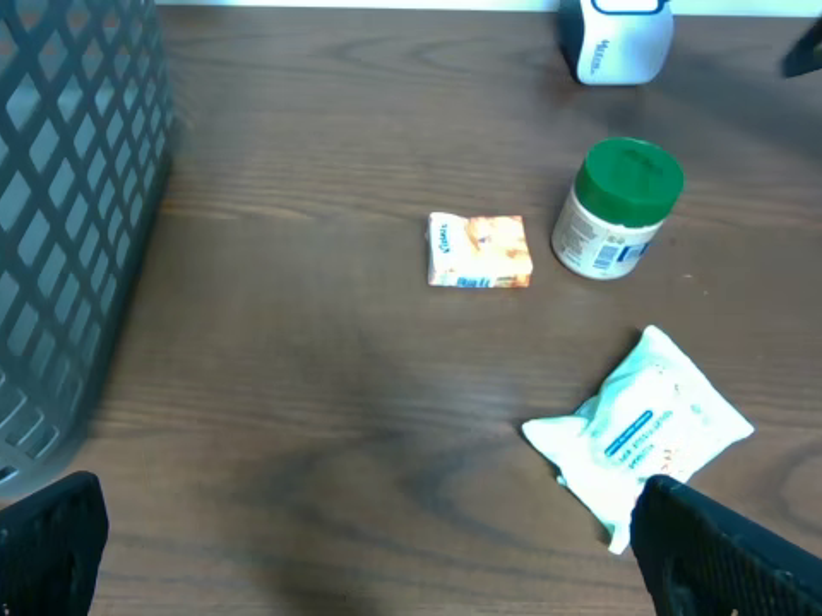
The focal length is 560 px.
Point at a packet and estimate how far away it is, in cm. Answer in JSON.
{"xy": [656, 425], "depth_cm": 32.8}
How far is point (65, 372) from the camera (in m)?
0.295
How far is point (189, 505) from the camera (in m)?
0.321
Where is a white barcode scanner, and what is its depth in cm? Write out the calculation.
Pixel: (613, 31)
Edge pixels: (560, 42), (670, 42)
Size in pixels = 670 - 560 = 110 px
Real size ≈ 10.7 cm
Depth = focal length · real size / size in pixels = 560 · 10.7 / 110 = 54.5 cm
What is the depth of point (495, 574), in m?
0.304
